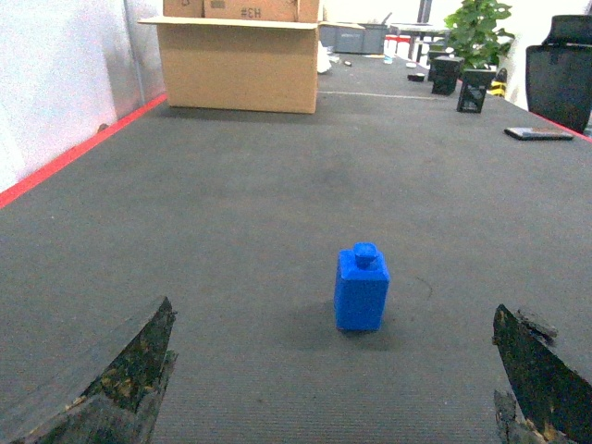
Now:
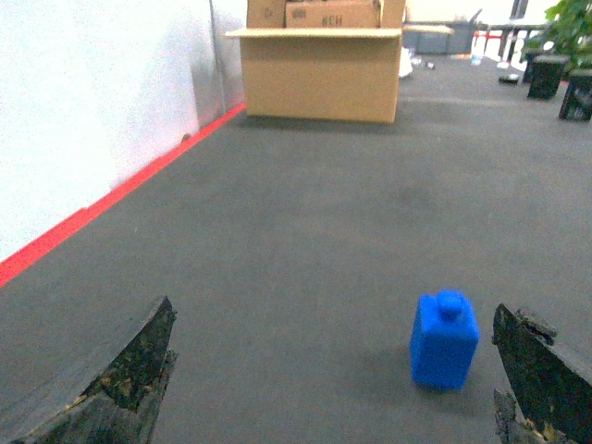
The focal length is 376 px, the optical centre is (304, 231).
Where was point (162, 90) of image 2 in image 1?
[72, 75]
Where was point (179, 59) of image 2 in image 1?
[90, 44]
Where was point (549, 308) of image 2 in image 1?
[449, 261]
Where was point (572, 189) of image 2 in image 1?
[467, 167]
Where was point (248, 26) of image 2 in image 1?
[165, 14]
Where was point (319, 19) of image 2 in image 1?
[238, 11]
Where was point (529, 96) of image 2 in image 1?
[433, 92]
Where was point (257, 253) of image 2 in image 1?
[186, 233]
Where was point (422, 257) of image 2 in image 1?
[343, 227]
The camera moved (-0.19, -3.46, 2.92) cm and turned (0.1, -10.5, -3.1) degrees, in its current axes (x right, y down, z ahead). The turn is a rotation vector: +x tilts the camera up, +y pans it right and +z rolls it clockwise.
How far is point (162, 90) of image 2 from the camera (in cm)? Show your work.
Same point in image 1: (72, 75)
Lens distortion: small
Without the rotation = (72, 75) rotated by (-0.1, 10.5, 3.1) degrees = (166, 80)
Disparity in y = 80 - 90 = -10 px
Pixels from centre = 80 - 231 = -151 px
Depth = (focal length · move down - pixels from centre · move ahead) / disparity = (376 · (-3.46) - (-151) · 2.92) / (-10) = (-1300.96 - (-440.92)) / (-10) = -860.04 / (-10) = 86.0 cm
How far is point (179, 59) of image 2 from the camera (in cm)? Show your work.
Same point in image 1: (90, 44)
Lens distortion: small
Without the rotation = (90, 44) rotated by (-0.1, 10.5, 3.1) degrees = (183, 51)
Disparity in y = 51 - 59 = -8 px, too small to triangulate
Depth by eye ≈ 93.6 cm
